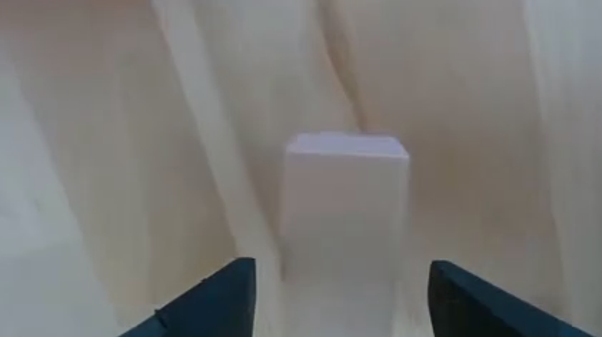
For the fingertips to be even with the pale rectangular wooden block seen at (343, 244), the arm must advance 1.4 cm.
